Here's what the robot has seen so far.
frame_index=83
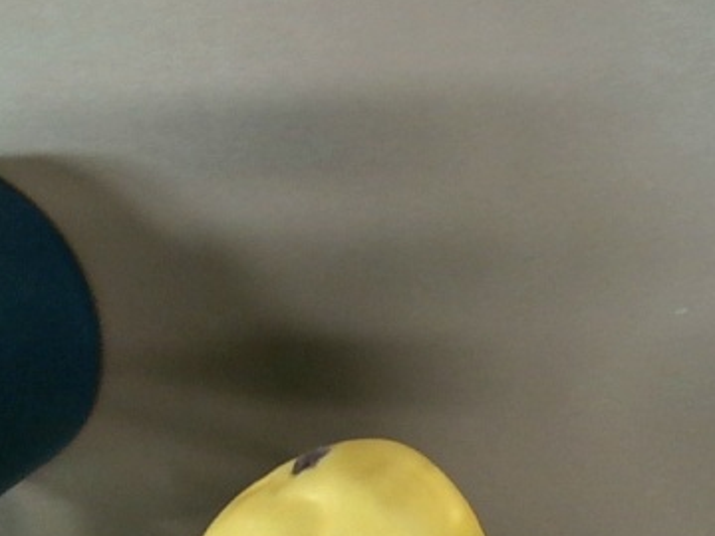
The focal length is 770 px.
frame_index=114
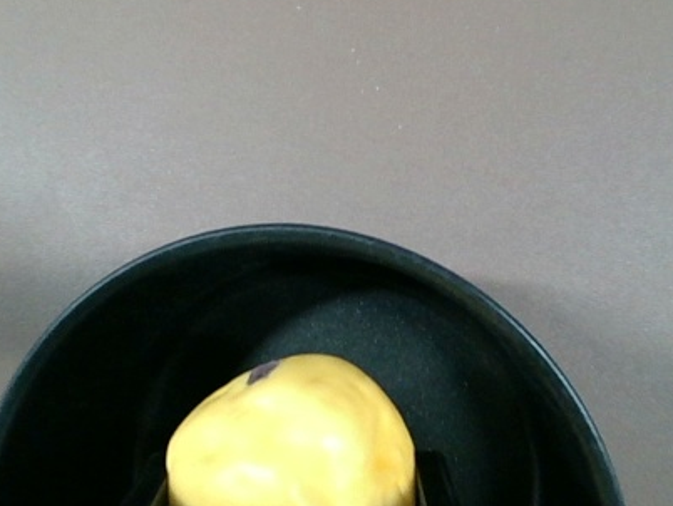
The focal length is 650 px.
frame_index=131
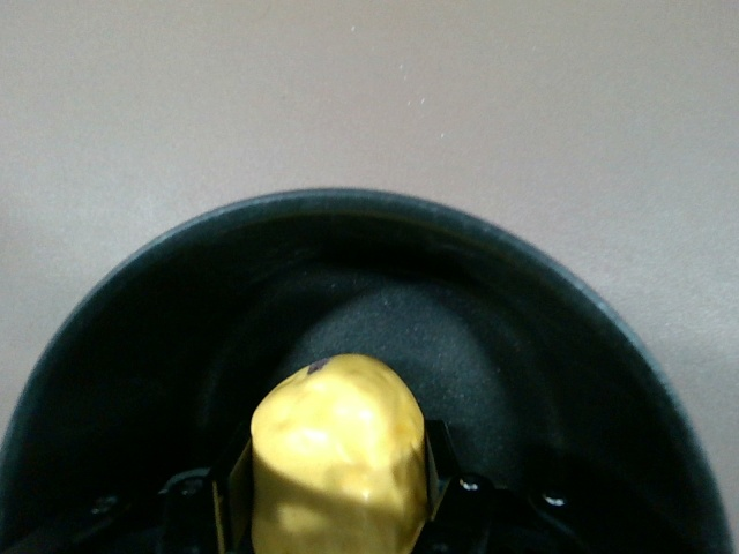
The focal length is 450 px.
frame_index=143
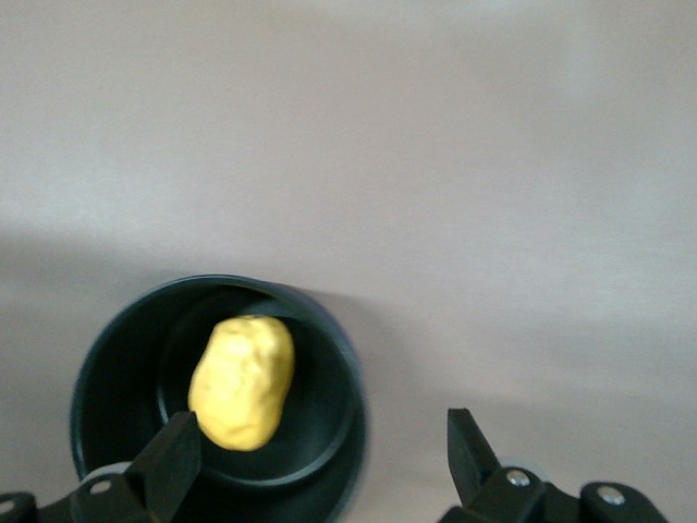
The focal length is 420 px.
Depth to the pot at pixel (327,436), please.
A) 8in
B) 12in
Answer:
B
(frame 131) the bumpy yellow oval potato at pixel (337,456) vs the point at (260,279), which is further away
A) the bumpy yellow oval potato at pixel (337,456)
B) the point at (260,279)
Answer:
B
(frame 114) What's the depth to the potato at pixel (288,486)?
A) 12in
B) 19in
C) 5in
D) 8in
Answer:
C
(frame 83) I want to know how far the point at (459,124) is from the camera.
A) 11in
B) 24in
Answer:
A
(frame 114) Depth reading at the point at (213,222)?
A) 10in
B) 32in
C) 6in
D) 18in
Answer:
A
